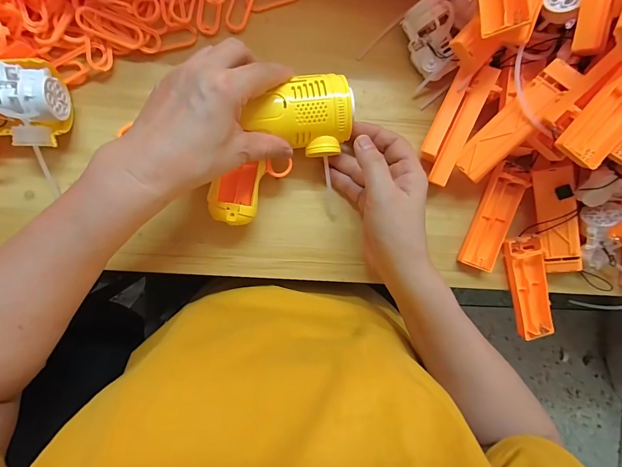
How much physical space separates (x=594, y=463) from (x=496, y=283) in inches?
51.73

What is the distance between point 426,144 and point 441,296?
141mm

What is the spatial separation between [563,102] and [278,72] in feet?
0.727

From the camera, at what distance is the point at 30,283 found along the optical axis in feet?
0.736

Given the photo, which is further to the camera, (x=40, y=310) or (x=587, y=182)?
(x=587, y=182)

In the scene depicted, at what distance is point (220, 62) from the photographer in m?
0.239

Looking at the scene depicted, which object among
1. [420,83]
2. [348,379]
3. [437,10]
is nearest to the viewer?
[348,379]

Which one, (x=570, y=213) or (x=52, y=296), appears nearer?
(x=52, y=296)

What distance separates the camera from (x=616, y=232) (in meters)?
0.320

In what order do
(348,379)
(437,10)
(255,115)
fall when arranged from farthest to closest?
(437,10), (255,115), (348,379)

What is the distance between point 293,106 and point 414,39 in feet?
0.488

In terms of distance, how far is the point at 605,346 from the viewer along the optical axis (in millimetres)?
1120

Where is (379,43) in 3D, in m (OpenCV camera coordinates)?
(0.068, -0.189, 0.346)

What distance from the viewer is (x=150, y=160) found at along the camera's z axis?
22.1 centimetres

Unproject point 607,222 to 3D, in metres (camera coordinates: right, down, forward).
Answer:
(0.278, -0.010, 0.327)

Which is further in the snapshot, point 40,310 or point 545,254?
point 545,254

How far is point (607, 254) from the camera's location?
0.351 m

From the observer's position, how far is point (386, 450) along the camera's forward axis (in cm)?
19.7

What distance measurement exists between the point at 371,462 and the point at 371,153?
0.210m

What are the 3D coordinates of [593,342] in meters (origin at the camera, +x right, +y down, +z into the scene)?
(0.920, 0.356, 1.138)

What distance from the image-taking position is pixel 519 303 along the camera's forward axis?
36.5 centimetres

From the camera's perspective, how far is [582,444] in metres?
1.159

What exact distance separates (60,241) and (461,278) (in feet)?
1.155
